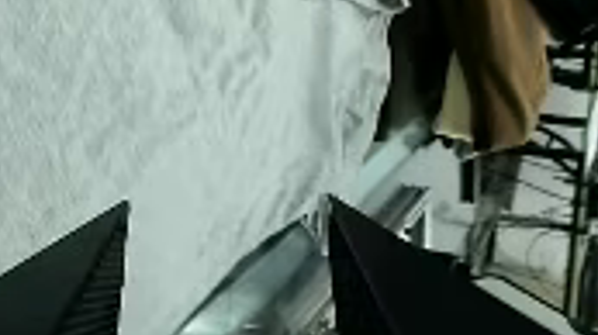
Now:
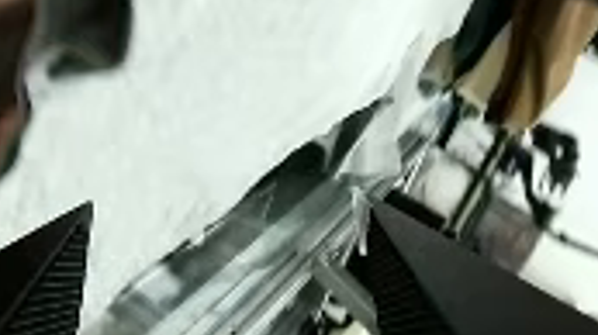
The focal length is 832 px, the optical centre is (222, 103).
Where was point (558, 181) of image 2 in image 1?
out of view
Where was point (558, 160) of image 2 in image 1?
out of view
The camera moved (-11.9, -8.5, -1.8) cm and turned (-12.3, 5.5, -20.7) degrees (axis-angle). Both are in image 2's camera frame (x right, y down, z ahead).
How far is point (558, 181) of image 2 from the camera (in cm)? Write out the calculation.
In image 1: out of view, so can't triangulate
Depth by eye ~ 275.0 cm
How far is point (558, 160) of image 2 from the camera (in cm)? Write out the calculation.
In image 1: out of view, so can't triangulate
Depth by eye ~ 276.0 cm
